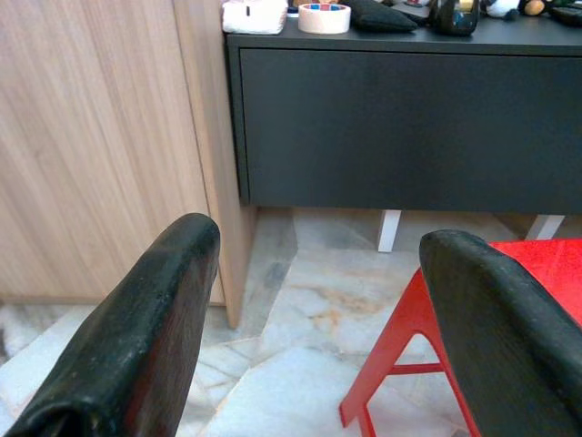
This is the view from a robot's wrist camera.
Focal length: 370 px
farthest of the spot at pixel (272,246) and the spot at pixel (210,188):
The spot at pixel (272,246).
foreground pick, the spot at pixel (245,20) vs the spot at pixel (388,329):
The spot at pixel (388,329).
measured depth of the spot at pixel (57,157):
0.55 m.
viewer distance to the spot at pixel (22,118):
0.51 m.
